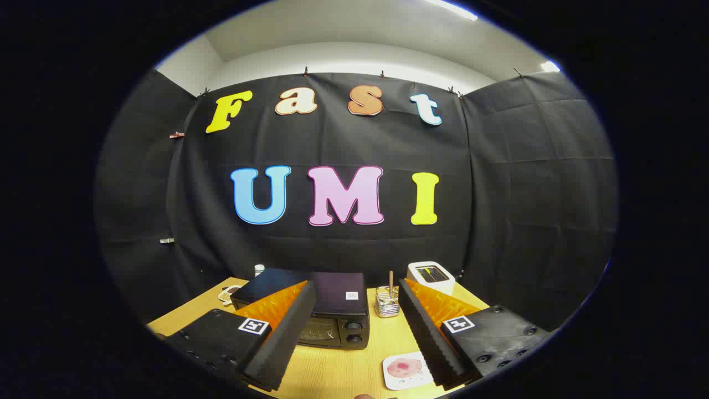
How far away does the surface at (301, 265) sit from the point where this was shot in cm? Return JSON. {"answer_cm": 82.1}
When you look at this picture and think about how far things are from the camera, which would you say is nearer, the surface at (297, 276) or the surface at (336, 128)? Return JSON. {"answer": "surface at (297, 276)"}
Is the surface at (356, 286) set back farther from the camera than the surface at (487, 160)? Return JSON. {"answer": false}
